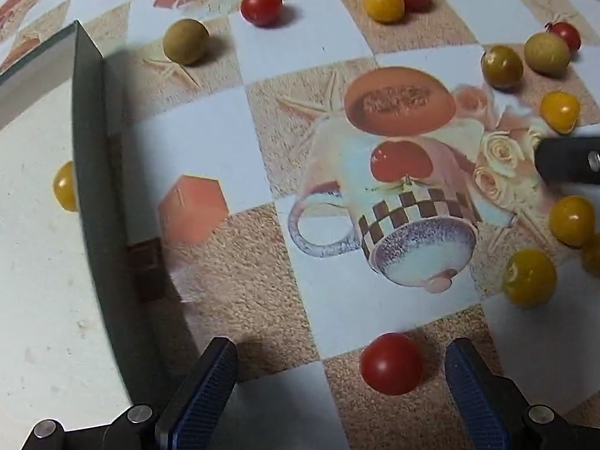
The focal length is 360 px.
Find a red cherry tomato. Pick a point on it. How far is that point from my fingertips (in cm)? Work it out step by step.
Where the fingertips would meet: at (340, 341), depth ≈ 13.1 cm
Red cherry tomato: at (390, 363), depth ≈ 10.7 cm
Ahead = object depth - fingertip depth = 10.7 - 13.1 = -2.4 cm
Right of the fingertips ≈ 1.6 cm
Down from the fingertips ≈ 0.1 cm
Total distance = √(ahead² + right² + down²) = √((-2.4)² + 1.6² + 0.1²) = 2.9 cm
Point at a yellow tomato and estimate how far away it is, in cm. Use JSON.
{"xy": [531, 278], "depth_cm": 11.6}
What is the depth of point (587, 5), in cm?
19.5
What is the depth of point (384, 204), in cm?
13.9
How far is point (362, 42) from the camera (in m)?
0.162
